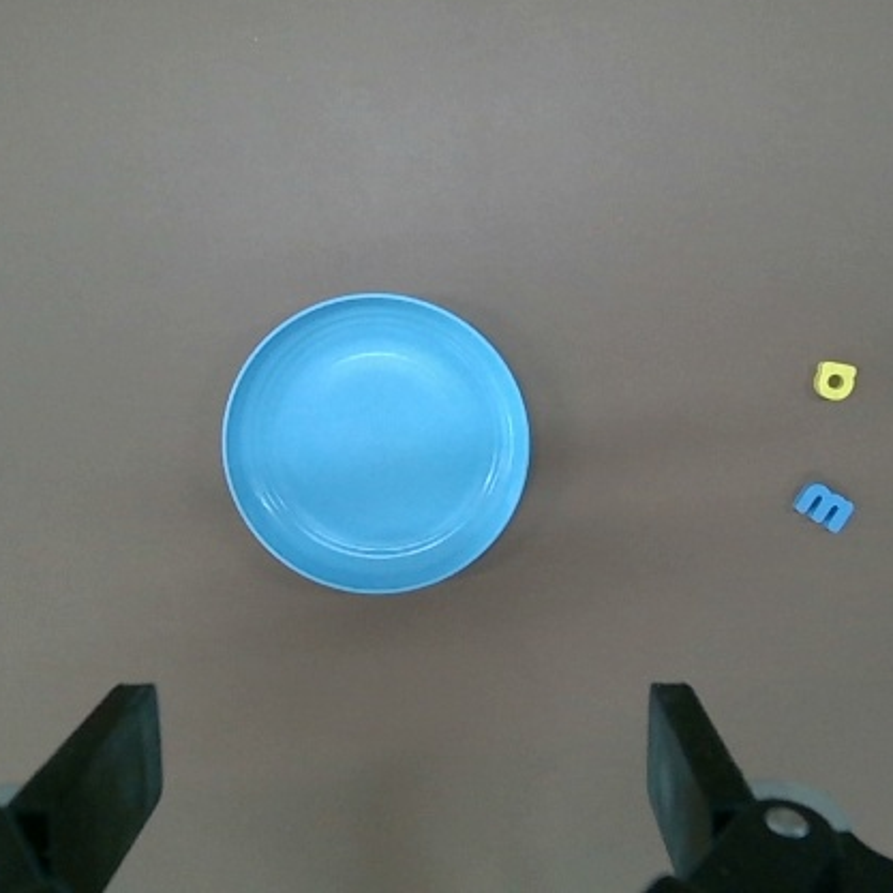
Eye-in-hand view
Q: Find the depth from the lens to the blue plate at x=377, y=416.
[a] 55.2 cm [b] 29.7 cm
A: a
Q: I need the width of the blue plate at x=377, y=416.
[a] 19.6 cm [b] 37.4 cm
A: a
